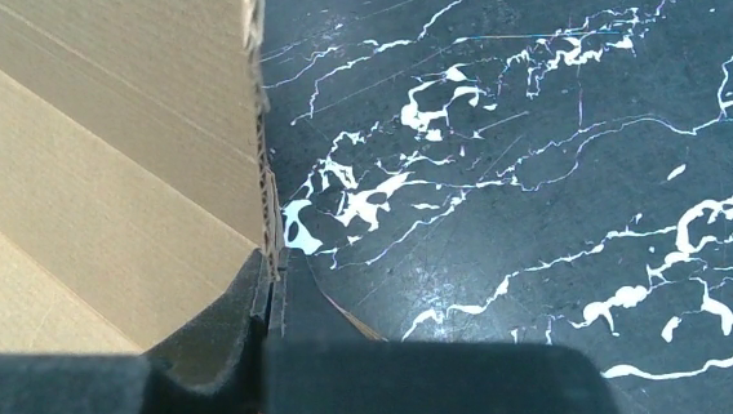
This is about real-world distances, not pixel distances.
How far is it from point (729, 265) over to point (507, 143)? Roughly is fine.
Looks like 0.10 m.
How far is it from point (527, 375) over to point (371, 96)? Roughly is fine.
Looks like 0.26 m.
How far is it from point (269, 315) over to point (524, 284)? Roughly is fine.
Looks like 0.18 m.
Who's farther from the camera here, point (371, 96) or point (269, 315)?
point (371, 96)
point (527, 375) or point (507, 143) nearer to camera
Point (527, 375) is nearer the lens.
Need the farther of point (729, 265) and point (119, 214) from the camera.
Point (729, 265) is the farther one.
For this image, is point (524, 284) less than 0.15 m away from the camera?
No
